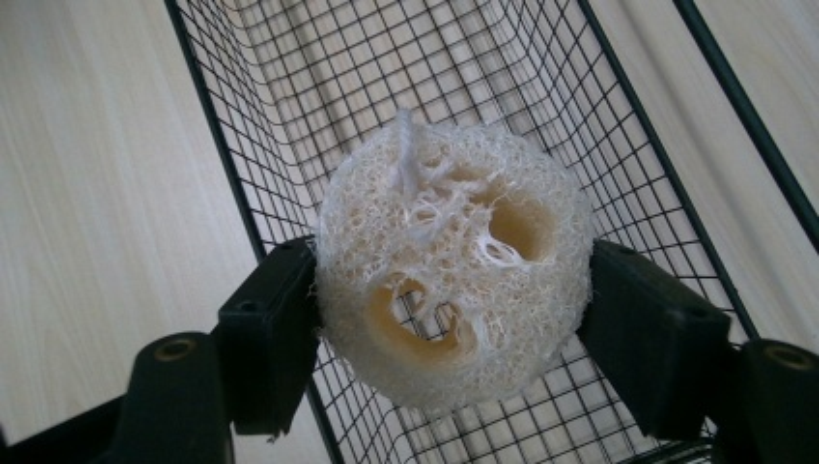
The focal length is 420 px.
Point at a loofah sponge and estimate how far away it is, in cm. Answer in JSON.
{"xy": [456, 217], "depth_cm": 7.0}
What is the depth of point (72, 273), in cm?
24.9
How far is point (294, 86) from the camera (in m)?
0.244
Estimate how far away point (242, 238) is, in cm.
24.0
